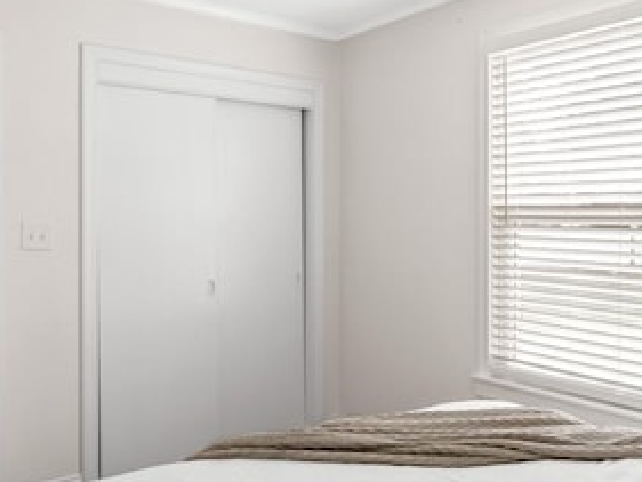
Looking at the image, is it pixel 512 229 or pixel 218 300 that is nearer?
pixel 512 229

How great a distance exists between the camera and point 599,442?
1.99 m

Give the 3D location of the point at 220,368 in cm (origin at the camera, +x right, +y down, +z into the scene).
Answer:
(-54, 71, 405)

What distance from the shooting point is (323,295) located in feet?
14.0

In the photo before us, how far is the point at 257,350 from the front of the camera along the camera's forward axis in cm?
418

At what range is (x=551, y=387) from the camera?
306 cm

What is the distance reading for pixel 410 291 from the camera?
3796 millimetres

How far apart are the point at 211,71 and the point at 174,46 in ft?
0.74

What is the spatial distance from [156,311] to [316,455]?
2.01 metres

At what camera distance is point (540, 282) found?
10.3 feet

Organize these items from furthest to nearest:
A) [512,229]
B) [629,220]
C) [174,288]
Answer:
[174,288] > [512,229] > [629,220]

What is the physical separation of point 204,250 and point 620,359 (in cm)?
220

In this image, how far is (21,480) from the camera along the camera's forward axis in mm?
3329

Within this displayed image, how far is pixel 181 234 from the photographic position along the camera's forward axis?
388cm

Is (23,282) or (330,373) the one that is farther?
(330,373)

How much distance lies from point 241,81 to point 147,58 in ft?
1.74

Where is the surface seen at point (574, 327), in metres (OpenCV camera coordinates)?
(1.09, 0.37, 3.00)

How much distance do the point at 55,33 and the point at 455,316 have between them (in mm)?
2294

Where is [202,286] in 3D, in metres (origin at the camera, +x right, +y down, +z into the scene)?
(-0.63, 0.25, 3.96)

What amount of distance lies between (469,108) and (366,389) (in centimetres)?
169

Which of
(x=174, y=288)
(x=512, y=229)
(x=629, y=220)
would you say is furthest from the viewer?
(x=174, y=288)

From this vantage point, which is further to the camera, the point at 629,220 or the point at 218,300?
the point at 218,300

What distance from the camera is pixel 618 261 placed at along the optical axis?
9.23 ft
